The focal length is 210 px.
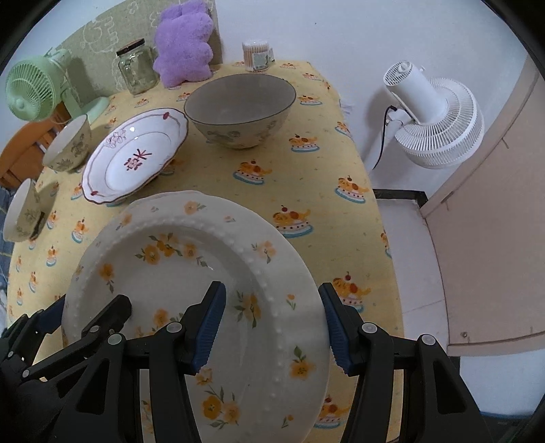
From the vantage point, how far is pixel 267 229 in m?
0.123

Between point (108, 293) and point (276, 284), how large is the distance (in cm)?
13.9

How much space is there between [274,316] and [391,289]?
14.4 cm

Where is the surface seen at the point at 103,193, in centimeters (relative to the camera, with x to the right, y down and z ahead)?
(-21.1, -5.0, 19.9)

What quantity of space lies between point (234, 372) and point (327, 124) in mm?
315

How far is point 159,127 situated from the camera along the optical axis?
25.8 cm

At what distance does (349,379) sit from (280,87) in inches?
12.70

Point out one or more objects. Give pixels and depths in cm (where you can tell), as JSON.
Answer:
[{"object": "large grey-lined bowl", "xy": [240, 109], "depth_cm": 24.1}, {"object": "white fan", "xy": [436, 119]}]

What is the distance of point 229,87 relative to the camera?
224 mm

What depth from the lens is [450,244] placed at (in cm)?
80.6

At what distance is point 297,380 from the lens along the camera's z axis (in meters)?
0.079

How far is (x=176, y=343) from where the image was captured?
67mm

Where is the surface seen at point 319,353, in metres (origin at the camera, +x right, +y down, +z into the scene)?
(0.023, 0.056, 0.085)

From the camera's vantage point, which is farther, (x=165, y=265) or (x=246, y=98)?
(x=246, y=98)

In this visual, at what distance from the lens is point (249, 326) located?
0.115 metres

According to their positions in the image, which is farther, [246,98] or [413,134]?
[413,134]

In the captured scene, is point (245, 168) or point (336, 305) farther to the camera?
point (245, 168)

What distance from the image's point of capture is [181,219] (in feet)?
0.428
